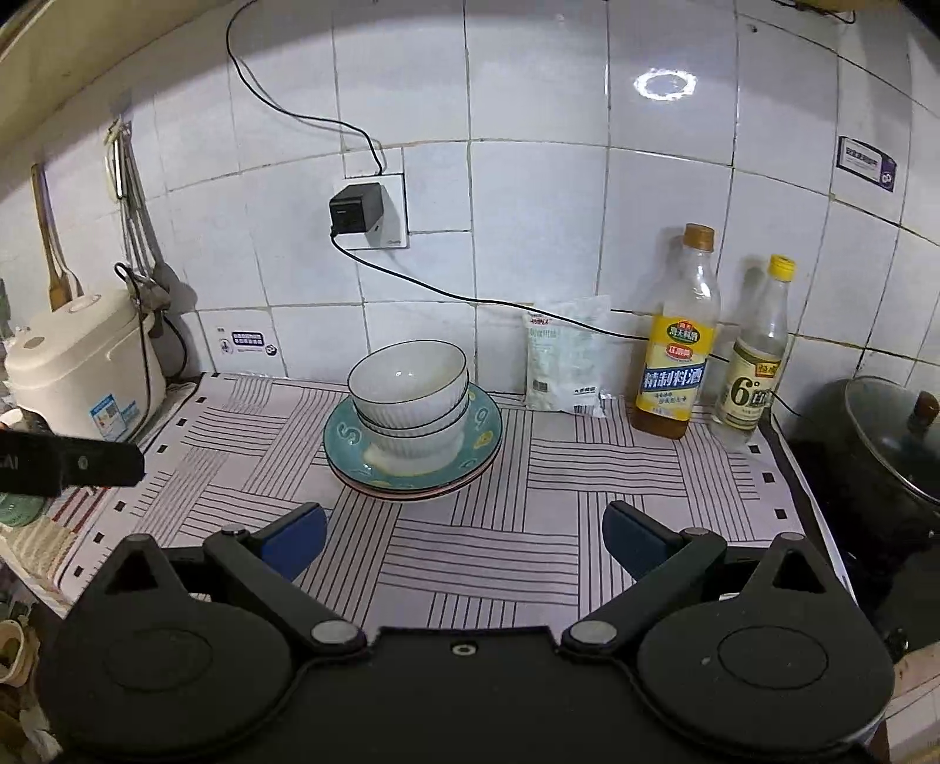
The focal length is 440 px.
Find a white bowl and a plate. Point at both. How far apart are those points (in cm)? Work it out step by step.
White bowl: at (403, 385), depth ≈ 45.5 cm
Plate: at (347, 441), depth ≈ 48.4 cm
Difference in the image plane ≈ 9.2 cm
Depth difference = 48.4 − 45.5 = 2.9 cm
Total distance = √(difference in the image plane² + depth difference²) = √(9.2² + 2.9²) = 9.6 cm
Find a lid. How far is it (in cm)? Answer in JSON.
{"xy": [700, 237], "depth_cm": 38.2}
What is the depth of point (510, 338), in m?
0.559
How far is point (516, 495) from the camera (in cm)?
45.3
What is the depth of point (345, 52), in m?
0.354
